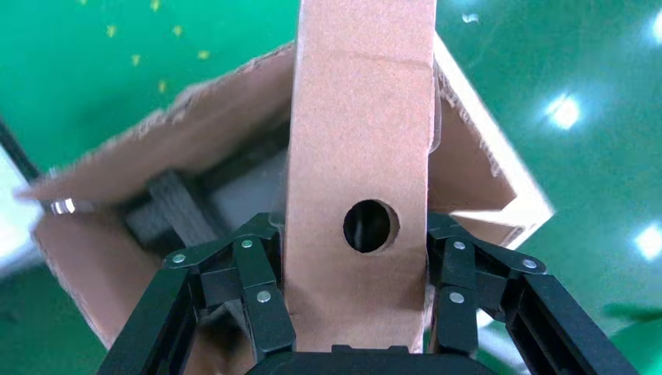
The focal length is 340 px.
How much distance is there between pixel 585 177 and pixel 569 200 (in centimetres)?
4.5

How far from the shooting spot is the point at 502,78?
1.721 feet

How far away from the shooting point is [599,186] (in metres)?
0.538

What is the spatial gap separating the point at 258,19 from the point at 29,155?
372 mm

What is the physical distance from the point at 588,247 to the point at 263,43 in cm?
59.6

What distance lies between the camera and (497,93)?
0.525m

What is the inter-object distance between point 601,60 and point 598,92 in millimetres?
53

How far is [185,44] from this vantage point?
489 millimetres

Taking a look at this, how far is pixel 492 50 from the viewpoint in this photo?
523 millimetres

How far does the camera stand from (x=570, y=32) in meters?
0.540

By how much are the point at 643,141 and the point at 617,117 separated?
0.060 metres

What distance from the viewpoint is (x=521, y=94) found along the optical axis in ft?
1.733

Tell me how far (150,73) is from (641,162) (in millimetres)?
774

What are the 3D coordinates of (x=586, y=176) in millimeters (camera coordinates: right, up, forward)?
(403, 23, 536)

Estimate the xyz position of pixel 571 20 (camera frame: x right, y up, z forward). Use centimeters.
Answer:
(38.3, 27.3, 54.0)

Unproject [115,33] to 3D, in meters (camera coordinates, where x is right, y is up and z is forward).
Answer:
(-0.310, 0.223, 0.479)

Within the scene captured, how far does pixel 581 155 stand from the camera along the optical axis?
53.6 centimetres

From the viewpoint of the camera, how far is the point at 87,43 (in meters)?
0.475
